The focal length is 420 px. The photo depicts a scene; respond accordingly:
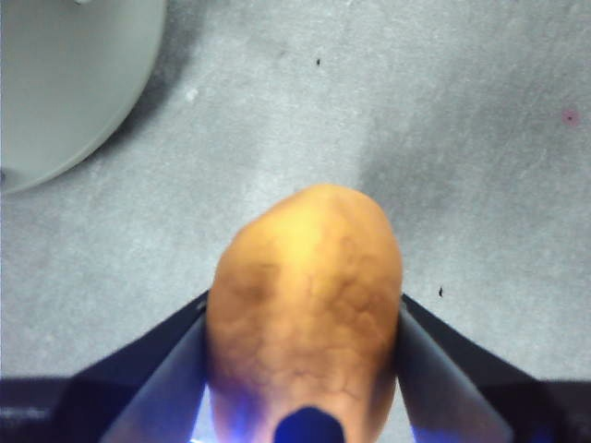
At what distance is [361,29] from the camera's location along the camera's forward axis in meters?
0.271

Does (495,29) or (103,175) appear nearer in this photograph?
(495,29)

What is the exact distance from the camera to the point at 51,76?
18.9 centimetres

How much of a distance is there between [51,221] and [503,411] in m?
0.298

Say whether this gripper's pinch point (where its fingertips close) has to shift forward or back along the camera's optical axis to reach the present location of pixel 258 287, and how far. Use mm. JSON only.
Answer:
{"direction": "back", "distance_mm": 39}

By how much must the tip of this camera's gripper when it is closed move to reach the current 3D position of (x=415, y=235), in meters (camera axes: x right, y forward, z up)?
(0.071, 0.128, 0.016)

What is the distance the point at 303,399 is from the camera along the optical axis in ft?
0.280

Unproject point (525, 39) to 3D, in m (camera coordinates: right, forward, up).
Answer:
(0.139, 0.260, 0.113)

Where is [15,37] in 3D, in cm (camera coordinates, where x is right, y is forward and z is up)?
(-11.3, 16.3, 7.2)

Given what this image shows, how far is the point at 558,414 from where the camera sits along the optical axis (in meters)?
0.057

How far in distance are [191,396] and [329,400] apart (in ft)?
0.126

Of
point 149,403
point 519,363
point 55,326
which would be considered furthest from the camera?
point 55,326

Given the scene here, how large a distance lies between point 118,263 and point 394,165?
0.193 m

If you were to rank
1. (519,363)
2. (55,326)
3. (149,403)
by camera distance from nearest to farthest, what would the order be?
(149,403)
(519,363)
(55,326)

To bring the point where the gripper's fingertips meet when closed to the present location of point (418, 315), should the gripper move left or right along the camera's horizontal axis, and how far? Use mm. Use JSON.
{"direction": "right", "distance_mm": 31}

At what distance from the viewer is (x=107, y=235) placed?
281 mm

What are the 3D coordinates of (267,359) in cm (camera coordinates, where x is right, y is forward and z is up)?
(-0.8, 8.9, -3.0)

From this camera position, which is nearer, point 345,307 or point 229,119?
point 345,307

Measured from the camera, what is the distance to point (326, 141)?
0.270 meters

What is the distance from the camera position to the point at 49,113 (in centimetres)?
20.3

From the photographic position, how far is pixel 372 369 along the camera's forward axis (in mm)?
95

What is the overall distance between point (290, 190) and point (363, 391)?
189 millimetres

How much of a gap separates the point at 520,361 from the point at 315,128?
0.629ft

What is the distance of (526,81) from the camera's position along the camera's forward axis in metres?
0.259

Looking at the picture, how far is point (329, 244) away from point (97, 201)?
235mm

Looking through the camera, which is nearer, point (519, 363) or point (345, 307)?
point (345, 307)

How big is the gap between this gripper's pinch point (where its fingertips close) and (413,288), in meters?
0.146
